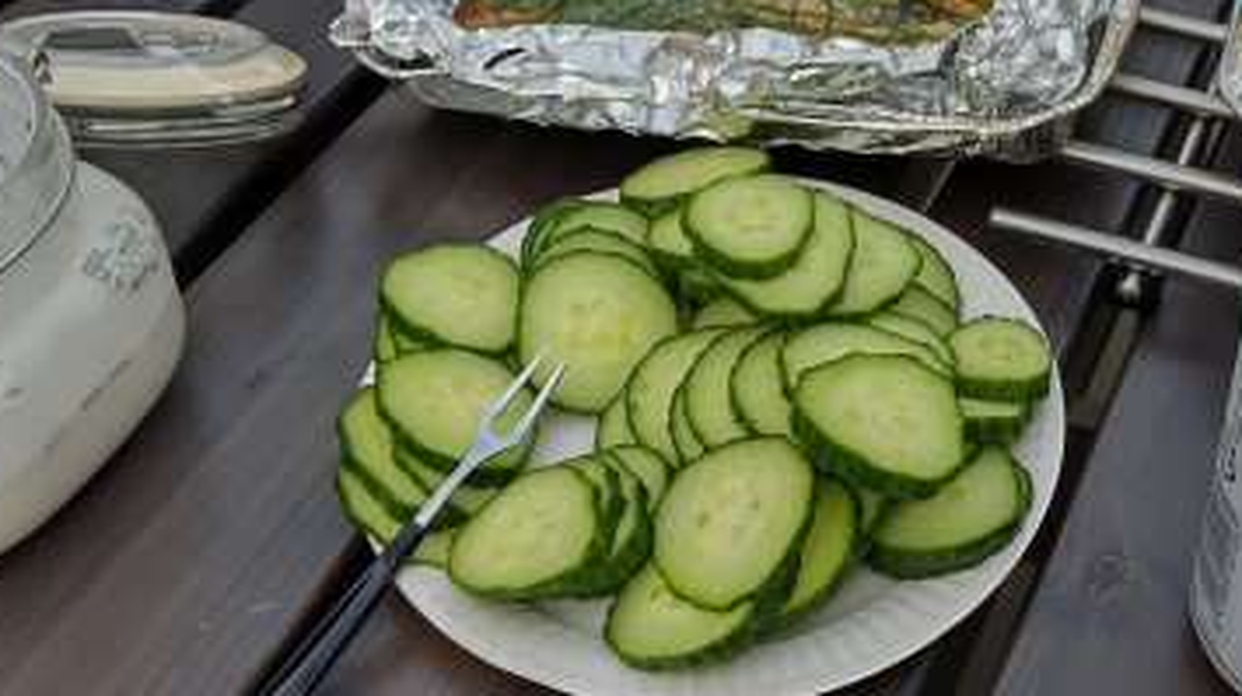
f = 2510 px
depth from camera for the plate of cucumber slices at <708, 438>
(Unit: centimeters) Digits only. 62
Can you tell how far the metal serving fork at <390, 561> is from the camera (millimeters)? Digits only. 610
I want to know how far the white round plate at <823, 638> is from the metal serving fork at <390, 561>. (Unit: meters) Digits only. 0.11
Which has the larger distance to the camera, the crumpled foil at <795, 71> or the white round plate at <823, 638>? crumpled foil
